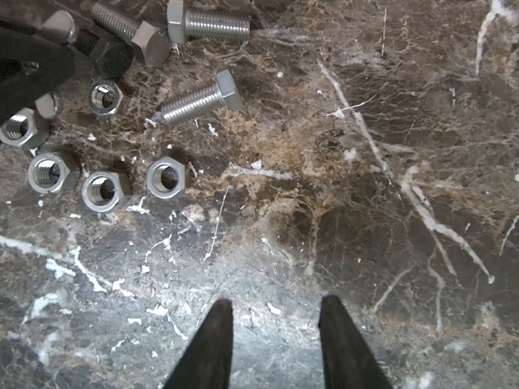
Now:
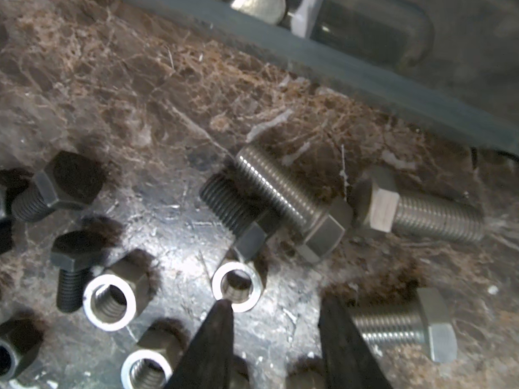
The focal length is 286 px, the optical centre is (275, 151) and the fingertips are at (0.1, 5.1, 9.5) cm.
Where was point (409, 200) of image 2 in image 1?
[196, 14]
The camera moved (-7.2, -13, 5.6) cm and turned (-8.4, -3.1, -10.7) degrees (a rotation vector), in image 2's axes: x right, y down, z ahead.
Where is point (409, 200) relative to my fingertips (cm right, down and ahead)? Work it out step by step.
Same point in image 1: (196, 14)
Lens distortion: small, but non-square pixels can throw off triangulation
Depth: about 10.9 cm
Right of the camera = (x - centre x) * depth / focal length = (409 - 275) * 10.9 / 286 = 5.1 cm
Down from the camera = (y - centre y) * depth / focal length = (200 - 151) * 10.9 / 286 = 1.9 cm
From the fingertips = (right, down, depth) - fingertips = (5.1, 1.9, 10.9) - (0.1, 5.1, 9.5) = (5.0, -3.2, 1.4) cm
Would the fingertips close on that exact spot? no
